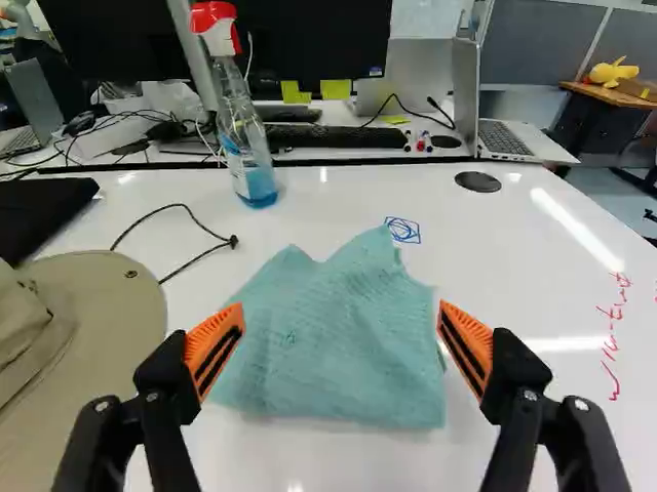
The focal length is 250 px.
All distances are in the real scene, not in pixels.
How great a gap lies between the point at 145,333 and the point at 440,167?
59.7 cm

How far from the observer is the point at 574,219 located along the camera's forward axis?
40.8 cm

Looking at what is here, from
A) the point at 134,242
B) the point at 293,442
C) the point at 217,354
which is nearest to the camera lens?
the point at 217,354

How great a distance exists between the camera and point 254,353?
8.49 inches

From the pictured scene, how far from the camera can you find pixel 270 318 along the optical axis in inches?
9.20

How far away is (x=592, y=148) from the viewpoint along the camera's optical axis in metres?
1.97

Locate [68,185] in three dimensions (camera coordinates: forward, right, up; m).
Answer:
(0.393, -0.445, 0.117)

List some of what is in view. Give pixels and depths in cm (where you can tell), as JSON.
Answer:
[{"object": "tan hat", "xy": [93, 339], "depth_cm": 22.2}, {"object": "crumpled towel", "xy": [334, 343], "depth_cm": 22.0}, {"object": "spray bottle", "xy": [244, 138], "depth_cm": 35.2}, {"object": "white table", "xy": [503, 247], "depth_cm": 35.8}, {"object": "thin black cable", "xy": [233, 242]}, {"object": "blue scribble", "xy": [402, 231], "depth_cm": 38.8}]

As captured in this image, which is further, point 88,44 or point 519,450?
point 88,44

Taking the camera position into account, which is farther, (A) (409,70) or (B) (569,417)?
(A) (409,70)

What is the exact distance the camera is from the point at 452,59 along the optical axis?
0.66 m

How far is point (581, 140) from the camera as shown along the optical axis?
6.334 ft

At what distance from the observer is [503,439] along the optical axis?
0.09 metres

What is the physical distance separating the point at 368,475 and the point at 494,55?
8.483ft

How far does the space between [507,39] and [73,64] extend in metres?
2.45

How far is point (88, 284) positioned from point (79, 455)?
0.919 ft

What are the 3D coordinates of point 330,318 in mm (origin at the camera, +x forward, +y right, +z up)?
(230, -7, -59)

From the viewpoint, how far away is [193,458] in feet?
0.58
